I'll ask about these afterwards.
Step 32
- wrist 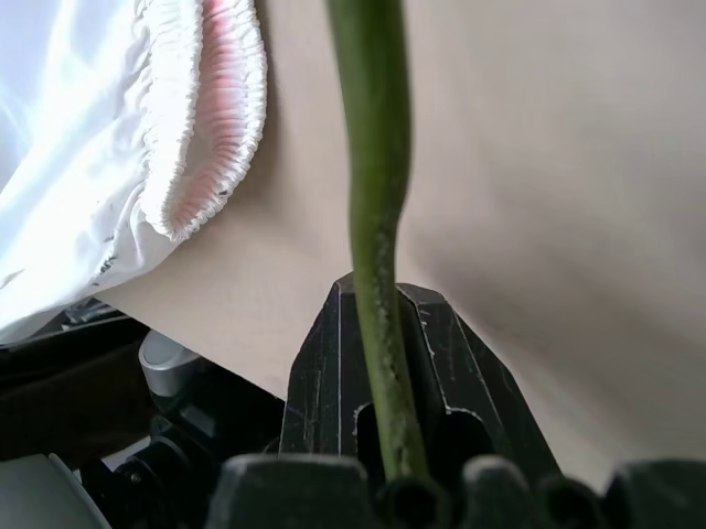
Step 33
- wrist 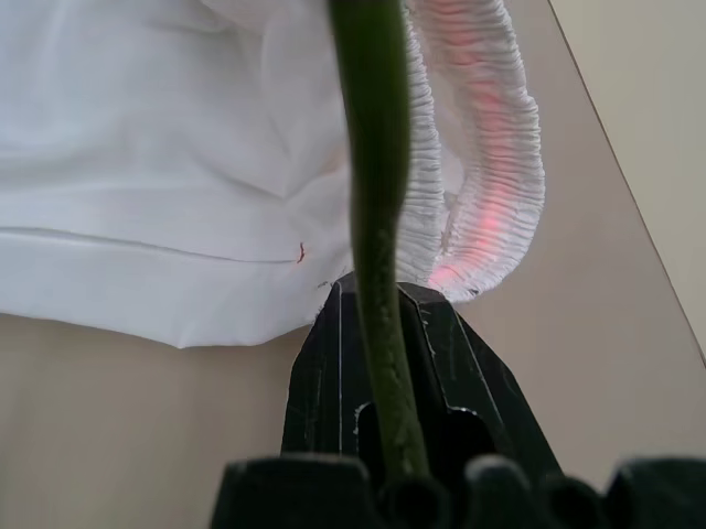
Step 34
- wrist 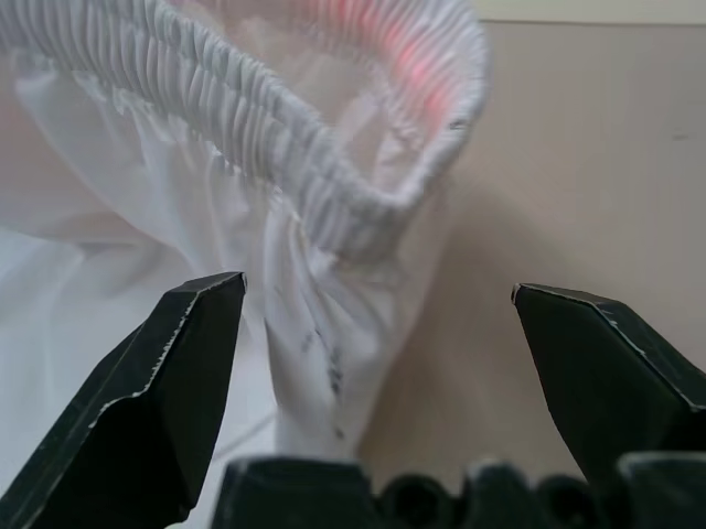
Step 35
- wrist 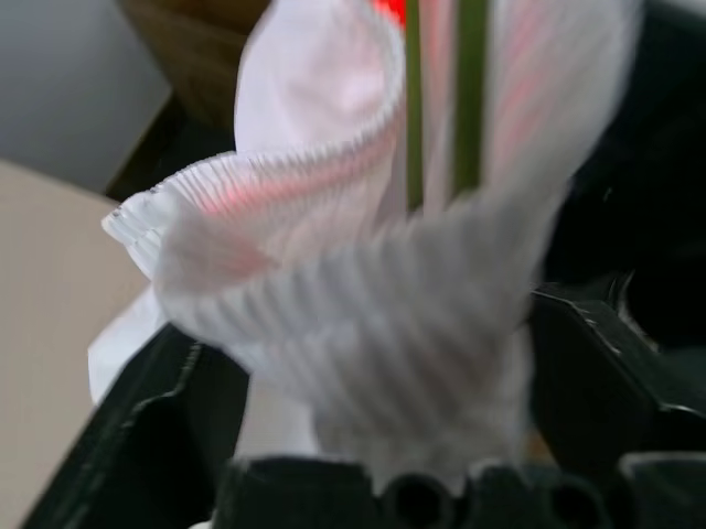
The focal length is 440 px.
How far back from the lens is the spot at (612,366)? 63 millimeters
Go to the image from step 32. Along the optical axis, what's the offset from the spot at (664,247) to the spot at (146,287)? 126 millimeters
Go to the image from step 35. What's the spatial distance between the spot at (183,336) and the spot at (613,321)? 68 millimeters
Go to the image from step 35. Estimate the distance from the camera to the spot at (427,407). 67 millimeters
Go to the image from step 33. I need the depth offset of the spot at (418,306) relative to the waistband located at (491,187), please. -66 millimeters
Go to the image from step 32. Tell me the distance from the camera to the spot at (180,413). 374 millimeters
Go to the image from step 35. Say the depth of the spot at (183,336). 66 millimeters
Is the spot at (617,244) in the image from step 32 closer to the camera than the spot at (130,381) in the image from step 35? No
